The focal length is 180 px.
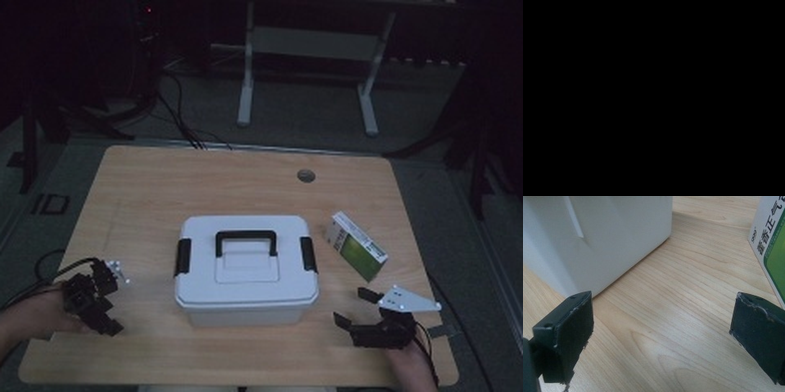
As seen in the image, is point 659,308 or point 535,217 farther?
point 659,308

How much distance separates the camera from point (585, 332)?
8.5cm

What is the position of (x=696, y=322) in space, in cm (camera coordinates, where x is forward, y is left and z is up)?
(15.4, -3.6, -2.4)

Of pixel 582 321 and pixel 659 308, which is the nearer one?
pixel 582 321

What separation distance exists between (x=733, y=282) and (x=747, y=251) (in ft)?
0.191

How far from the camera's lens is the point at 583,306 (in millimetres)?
82

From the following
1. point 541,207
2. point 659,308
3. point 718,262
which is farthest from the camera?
point 718,262

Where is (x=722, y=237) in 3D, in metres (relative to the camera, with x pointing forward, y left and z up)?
(0.237, -0.089, 0.074)

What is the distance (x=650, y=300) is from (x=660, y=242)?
87 mm

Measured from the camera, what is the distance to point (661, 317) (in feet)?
0.521

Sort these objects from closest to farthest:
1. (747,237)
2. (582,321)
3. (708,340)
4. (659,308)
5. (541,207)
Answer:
(582,321)
(541,207)
(708,340)
(659,308)
(747,237)

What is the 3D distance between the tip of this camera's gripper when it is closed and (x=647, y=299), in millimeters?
62

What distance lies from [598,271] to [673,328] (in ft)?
0.279

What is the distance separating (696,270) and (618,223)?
0.315 feet

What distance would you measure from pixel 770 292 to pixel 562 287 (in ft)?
0.622

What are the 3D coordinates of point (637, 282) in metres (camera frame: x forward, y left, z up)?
(0.191, 0.018, 0.013)

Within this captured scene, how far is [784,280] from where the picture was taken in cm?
15.3

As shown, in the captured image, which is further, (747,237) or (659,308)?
(747,237)

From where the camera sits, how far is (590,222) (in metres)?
0.134

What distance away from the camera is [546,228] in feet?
0.367

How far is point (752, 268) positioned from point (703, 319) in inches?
3.44

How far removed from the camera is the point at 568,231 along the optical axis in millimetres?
124

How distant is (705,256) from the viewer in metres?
0.212

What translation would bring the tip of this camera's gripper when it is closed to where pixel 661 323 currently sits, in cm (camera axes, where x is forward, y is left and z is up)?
(4.2, -0.4, -1.9)

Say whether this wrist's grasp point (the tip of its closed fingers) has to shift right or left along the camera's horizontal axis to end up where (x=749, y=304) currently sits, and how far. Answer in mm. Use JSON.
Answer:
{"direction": "right", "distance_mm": 41}

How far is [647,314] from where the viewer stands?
0.162 m

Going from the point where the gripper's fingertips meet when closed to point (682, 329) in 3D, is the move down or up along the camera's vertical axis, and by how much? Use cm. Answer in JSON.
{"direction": "down", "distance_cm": 2.3}
